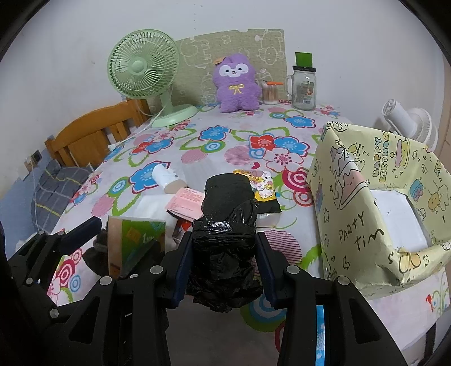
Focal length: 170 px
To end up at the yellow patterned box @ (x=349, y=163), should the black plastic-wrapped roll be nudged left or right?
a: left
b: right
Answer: b
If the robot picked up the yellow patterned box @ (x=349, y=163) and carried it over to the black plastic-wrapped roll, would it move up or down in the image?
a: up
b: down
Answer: b
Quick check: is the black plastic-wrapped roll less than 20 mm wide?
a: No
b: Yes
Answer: a
